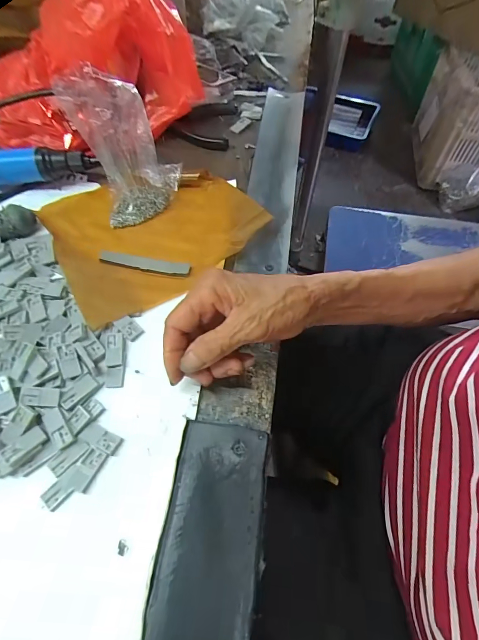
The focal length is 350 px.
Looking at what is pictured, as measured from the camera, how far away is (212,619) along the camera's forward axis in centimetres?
19.6

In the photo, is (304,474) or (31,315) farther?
(304,474)

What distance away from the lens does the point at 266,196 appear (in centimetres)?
39.8

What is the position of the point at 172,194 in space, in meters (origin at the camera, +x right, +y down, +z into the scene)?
(-0.075, -0.141, 0.397)

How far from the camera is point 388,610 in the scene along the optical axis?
278mm

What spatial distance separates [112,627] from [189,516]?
0.067 m

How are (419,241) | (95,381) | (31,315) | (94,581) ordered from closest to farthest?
(94,581)
(95,381)
(31,315)
(419,241)

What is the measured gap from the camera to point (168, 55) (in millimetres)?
435

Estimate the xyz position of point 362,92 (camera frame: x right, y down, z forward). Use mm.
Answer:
(643, -1186, 1850)

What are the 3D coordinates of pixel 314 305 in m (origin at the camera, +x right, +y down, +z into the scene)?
(0.053, -0.010, 0.249)

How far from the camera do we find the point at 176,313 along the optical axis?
24.3 centimetres

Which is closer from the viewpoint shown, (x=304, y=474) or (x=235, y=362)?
(x=235, y=362)

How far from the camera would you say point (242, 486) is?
0.230 metres

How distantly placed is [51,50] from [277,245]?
0.423 meters

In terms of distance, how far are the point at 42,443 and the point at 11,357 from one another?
74 millimetres

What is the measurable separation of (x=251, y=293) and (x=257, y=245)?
0.127m

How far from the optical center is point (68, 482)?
240 mm

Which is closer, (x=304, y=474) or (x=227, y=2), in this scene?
(x=304, y=474)

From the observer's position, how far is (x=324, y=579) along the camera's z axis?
30.1 cm

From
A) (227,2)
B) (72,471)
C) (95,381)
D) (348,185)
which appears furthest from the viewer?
(348,185)

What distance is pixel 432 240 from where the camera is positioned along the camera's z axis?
3.675 feet

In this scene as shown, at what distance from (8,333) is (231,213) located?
22.3 centimetres

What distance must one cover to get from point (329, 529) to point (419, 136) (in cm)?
170.7
